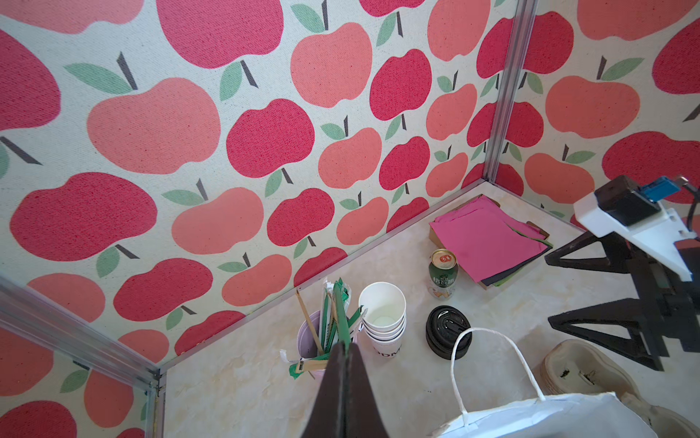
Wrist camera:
What depth would a depth sensor at the camera report for point [299, 406]?
a) 233 millimeters b) 108 millimeters c) 505 millimeters d) 50 millimeters
c
depth of point [508, 73]
a) 718 millimeters b) 1561 millimeters
a
How far is point [271, 314] located from point [368, 221]?
a) 373 millimeters b) 246 millimeters
a
Of point [578, 164] and point [69, 362], which one is farther from the camera?
a) point [578, 164] b) point [69, 362]
a
